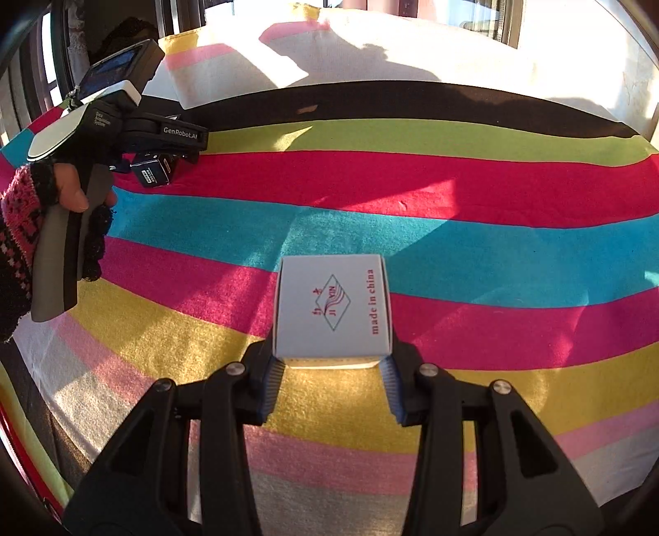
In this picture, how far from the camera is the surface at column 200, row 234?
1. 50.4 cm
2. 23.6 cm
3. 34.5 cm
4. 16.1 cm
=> 4
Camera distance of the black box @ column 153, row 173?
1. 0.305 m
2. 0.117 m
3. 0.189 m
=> 3
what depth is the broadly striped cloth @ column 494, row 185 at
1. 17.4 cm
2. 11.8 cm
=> 1
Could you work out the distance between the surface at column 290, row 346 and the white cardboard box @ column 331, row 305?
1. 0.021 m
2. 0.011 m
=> 1
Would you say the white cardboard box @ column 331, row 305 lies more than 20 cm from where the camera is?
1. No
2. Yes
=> 1
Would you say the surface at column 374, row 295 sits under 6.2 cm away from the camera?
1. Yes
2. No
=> 2
